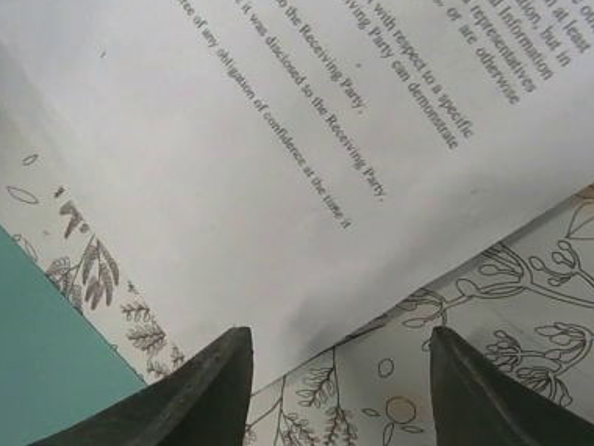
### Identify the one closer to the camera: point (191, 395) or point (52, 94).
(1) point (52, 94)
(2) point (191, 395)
2

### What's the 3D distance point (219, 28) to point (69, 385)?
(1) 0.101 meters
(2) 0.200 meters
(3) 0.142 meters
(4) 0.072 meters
3

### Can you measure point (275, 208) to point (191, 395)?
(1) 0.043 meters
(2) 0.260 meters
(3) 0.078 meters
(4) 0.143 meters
3

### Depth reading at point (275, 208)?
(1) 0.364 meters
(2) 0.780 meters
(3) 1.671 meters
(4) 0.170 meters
4

